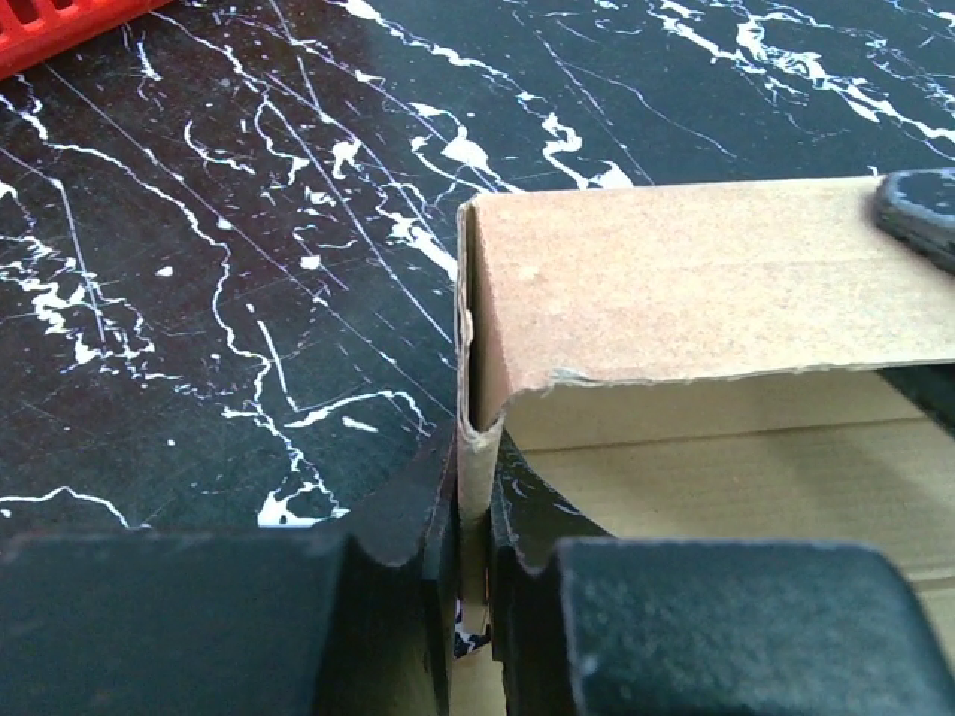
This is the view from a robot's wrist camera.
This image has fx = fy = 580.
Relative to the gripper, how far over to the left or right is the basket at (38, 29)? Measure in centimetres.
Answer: 16.9 cm left.
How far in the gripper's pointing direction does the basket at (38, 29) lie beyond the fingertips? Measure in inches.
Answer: About 6.2 in.
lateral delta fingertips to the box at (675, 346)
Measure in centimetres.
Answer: 2.9 cm right.
